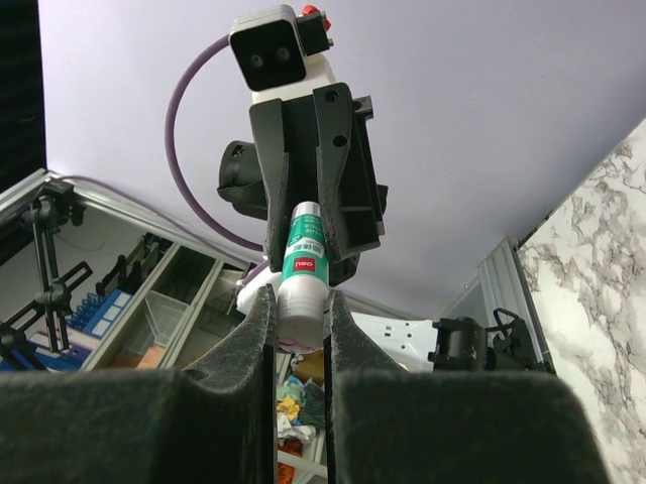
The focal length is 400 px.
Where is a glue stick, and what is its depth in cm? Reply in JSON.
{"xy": [304, 289], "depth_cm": 14.0}
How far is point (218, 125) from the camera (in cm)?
70.2
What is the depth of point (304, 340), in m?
0.13
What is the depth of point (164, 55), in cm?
65.2
